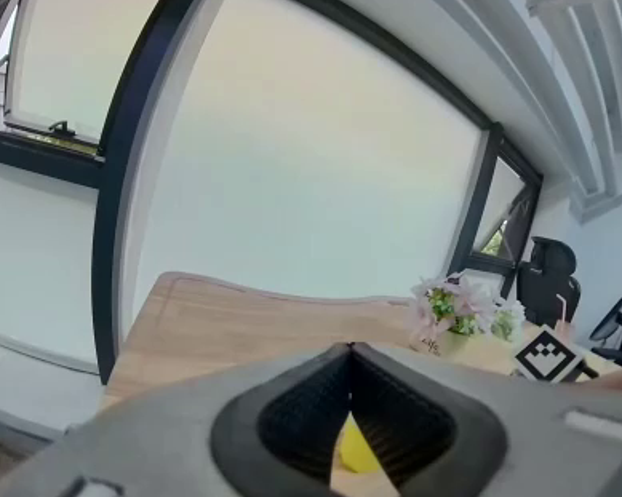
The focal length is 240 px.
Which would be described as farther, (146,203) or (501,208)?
(501,208)

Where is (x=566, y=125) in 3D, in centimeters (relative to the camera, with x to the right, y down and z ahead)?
(171.2, -83.2, 96.8)

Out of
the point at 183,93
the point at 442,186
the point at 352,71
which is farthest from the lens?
the point at 442,186

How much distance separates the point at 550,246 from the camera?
2.716ft

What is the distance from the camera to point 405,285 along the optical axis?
1.289m

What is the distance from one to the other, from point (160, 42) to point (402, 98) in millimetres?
983

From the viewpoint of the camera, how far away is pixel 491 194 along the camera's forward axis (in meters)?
1.500

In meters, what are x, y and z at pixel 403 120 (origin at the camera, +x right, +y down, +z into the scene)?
(0.422, -0.604, 0.987)

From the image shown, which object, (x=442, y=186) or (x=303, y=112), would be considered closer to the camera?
(x=303, y=112)

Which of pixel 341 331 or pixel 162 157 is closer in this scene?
pixel 341 331

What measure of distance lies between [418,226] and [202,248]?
1025 mm

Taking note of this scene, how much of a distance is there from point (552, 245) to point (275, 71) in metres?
1.450

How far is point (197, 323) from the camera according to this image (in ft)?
1.312

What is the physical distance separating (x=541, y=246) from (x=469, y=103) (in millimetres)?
872

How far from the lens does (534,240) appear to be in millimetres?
941

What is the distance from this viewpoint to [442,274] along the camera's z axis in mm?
1366

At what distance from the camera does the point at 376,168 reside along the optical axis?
101.6cm

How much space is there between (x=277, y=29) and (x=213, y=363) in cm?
104.7

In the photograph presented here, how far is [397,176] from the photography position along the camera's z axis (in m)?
1.065

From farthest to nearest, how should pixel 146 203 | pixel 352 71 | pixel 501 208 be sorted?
1. pixel 501 208
2. pixel 352 71
3. pixel 146 203

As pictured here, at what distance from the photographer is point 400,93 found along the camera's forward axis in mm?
939

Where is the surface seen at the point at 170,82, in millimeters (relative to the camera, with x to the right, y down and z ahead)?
(-498, -545, 677)

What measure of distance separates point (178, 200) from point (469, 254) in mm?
1536
